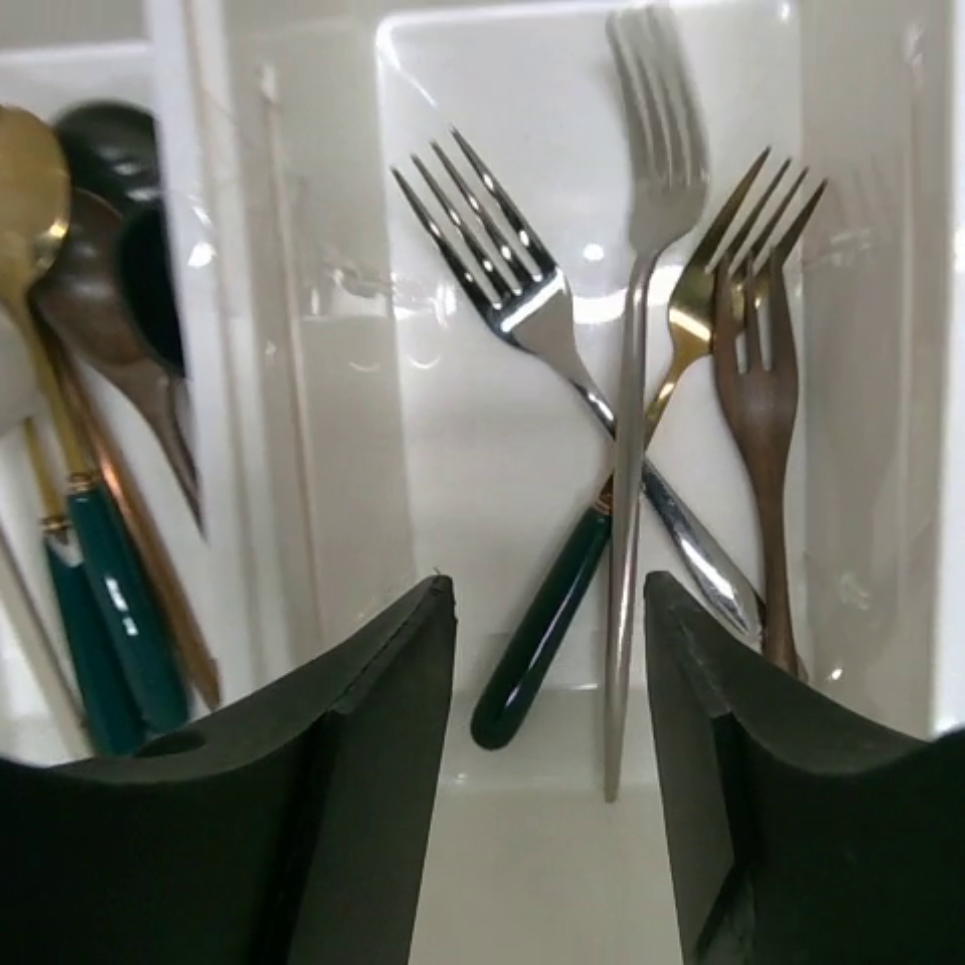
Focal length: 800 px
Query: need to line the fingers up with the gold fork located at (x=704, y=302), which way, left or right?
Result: The answer is right.
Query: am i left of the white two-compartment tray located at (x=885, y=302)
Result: yes
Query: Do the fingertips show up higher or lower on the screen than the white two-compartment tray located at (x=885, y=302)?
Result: In the photo, the fingertips appear lower than the white two-compartment tray located at (x=885, y=302).
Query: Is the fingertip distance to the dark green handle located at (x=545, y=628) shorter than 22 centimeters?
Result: yes
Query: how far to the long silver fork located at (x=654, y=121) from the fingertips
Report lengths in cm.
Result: 14.6 centimeters away.
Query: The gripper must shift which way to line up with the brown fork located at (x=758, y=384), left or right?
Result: Right, I think.
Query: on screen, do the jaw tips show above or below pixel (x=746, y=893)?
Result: In the picture, the jaw tips are above pixel (x=746, y=893).
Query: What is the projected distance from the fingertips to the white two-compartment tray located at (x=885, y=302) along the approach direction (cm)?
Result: 6.0 centimeters from the fingertips.
